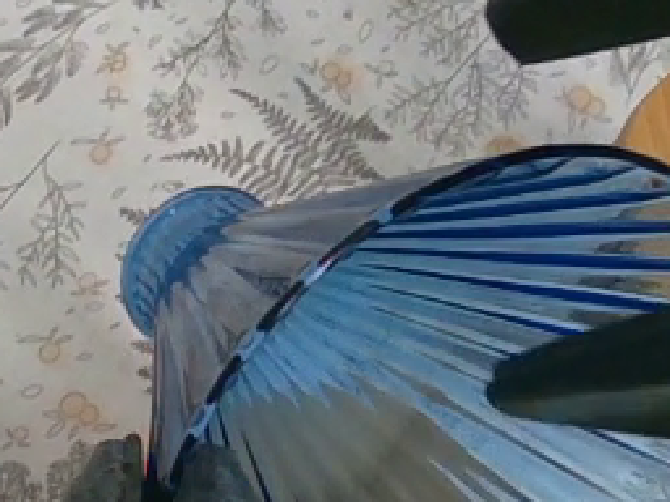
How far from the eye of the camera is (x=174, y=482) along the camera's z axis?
0.392 ft

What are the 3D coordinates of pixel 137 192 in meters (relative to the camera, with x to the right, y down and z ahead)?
(-0.086, -0.025, 0.479)

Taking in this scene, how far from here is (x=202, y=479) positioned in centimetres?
11.9

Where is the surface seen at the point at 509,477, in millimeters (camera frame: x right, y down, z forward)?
(25, 34, 171)

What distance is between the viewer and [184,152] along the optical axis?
48.6 centimetres

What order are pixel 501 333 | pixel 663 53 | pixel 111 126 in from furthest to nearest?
1. pixel 663 53
2. pixel 111 126
3. pixel 501 333

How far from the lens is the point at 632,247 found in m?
0.16

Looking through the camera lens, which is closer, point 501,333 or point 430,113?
point 501,333

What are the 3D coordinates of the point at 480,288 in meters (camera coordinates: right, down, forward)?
(0.020, 0.006, 0.165)

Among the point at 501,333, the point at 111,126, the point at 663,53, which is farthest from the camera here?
the point at 663,53

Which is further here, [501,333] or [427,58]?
[427,58]

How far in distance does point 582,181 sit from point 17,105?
14.96 inches

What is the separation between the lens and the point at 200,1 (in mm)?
502

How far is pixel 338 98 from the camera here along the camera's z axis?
1.644 feet

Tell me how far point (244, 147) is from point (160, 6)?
0.07m

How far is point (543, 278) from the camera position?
0.535 feet

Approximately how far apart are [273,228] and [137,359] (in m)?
0.32

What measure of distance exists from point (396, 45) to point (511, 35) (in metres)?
0.35

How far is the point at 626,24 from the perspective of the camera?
0.521 feet

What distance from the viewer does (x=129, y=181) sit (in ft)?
1.57

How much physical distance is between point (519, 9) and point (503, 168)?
0.03 meters

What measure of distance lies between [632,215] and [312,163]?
1.137 feet
